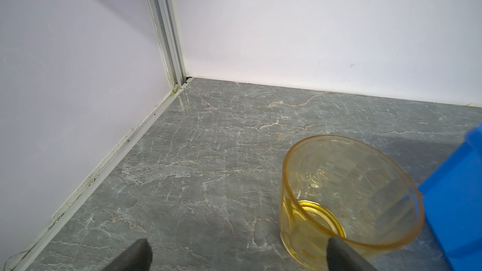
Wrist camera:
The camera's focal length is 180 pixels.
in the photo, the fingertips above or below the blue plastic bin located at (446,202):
below
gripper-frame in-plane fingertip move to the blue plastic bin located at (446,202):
0.206 m to the right, then 0.034 m down
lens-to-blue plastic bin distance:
0.173 m
